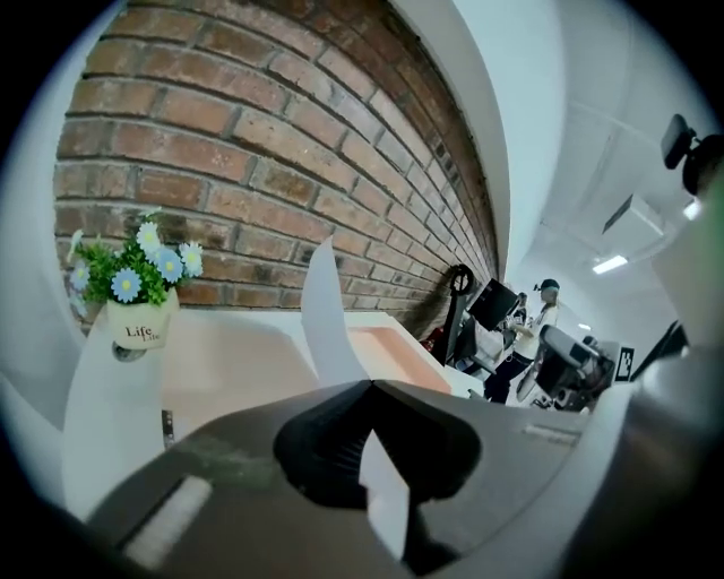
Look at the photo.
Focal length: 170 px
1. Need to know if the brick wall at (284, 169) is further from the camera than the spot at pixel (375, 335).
nope
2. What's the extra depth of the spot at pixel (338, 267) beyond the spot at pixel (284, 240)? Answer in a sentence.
The extra depth of the spot at pixel (338, 267) over the spot at pixel (284, 240) is 12.5 cm.
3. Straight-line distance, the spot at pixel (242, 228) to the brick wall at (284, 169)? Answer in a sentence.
The real-world distance between the spot at pixel (242, 228) and the brick wall at (284, 169) is approximately 12.4 cm.
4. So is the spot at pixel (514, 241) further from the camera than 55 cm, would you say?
yep
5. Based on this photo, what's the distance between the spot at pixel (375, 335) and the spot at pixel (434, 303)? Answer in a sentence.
Between the spot at pixel (375, 335) and the spot at pixel (434, 303), the distance is 73.4 cm.
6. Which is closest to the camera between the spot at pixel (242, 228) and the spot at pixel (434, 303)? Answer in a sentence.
Of the spot at pixel (434, 303) and the spot at pixel (242, 228), the one nearer the lens is the spot at pixel (242, 228).
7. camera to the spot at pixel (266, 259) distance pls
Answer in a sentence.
Seen from the camera, the spot at pixel (266, 259) lies at a depth of 30.3 cm.
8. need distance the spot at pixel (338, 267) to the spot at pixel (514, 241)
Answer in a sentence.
The distance separating the spot at pixel (338, 267) and the spot at pixel (514, 241) is roughly 144.5 cm.
